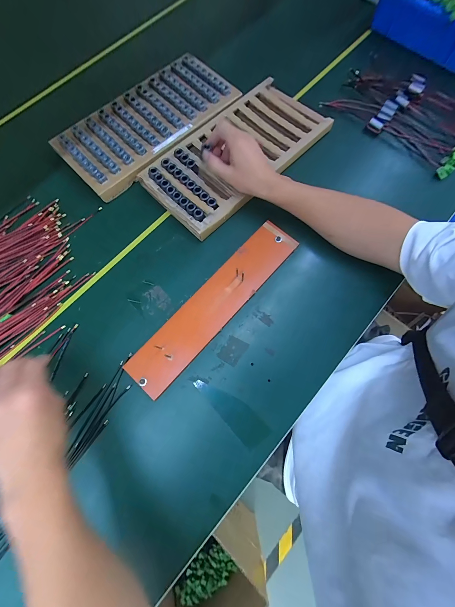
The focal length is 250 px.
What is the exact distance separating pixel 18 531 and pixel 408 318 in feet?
4.335

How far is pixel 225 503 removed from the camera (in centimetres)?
33.0

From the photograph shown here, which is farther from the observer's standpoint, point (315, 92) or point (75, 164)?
point (315, 92)

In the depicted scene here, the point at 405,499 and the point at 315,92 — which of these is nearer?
the point at 405,499

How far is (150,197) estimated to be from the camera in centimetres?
47.3

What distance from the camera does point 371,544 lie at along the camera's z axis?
7.39 inches

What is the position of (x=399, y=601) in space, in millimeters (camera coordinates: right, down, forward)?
(104, 180, 150)

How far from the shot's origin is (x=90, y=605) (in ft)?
0.735

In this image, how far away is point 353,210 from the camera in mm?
390

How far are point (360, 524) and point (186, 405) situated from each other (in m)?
0.237

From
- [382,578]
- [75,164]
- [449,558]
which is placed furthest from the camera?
[75,164]

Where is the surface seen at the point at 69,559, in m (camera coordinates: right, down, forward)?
(-0.152, 0.246, 0.238)

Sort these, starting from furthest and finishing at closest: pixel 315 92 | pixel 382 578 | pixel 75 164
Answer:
pixel 315 92, pixel 75 164, pixel 382 578

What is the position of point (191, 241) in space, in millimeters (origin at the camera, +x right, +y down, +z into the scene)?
(-66, -112, 445)

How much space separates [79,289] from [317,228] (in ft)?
1.371

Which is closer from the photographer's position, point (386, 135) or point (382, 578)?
point (382, 578)

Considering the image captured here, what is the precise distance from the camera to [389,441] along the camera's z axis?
0.238 metres

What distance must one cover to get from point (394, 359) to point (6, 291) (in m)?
0.650

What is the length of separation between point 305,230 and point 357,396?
28.6 centimetres

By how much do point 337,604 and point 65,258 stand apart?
54.0cm

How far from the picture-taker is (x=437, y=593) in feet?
0.465

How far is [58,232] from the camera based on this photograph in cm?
45.5

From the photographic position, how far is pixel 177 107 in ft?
1.648
